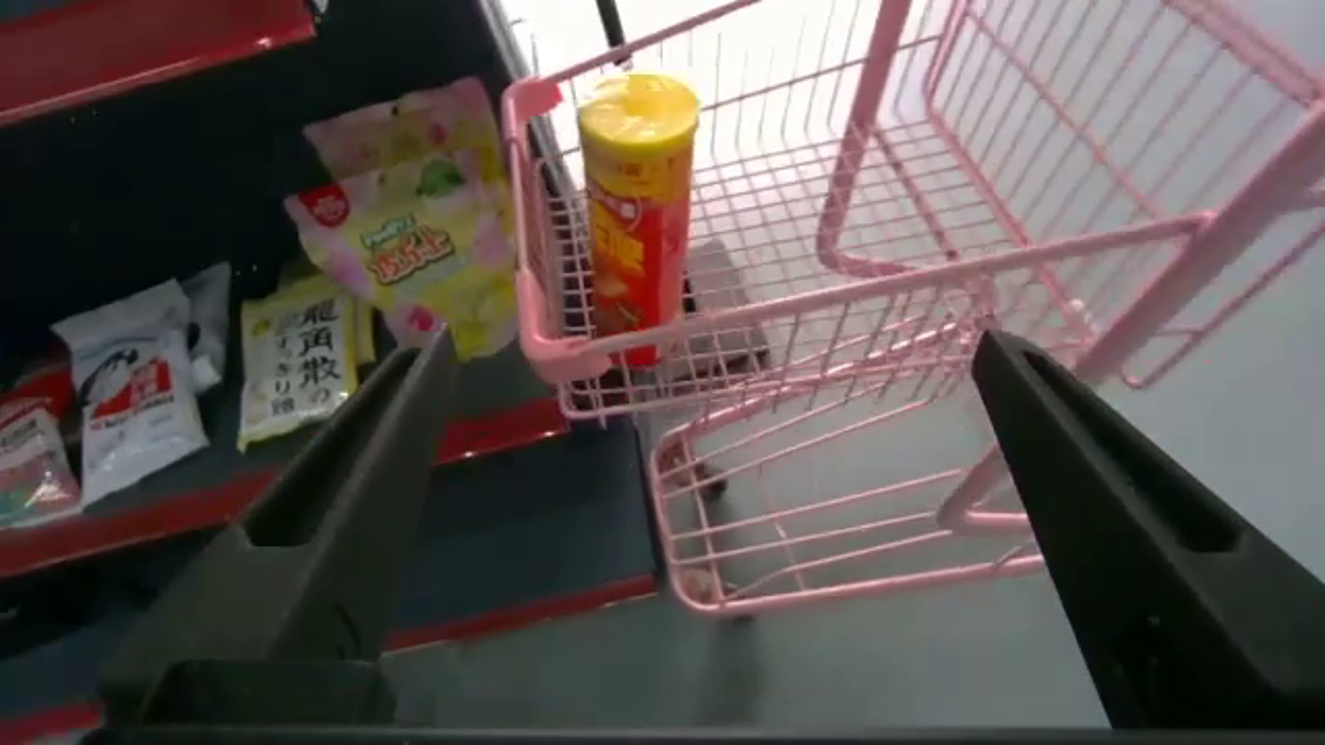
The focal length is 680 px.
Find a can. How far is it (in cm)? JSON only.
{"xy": [636, 207], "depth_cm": 39.6}
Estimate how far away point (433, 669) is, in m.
1.03
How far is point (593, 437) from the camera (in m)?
1.05
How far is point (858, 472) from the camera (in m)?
1.10
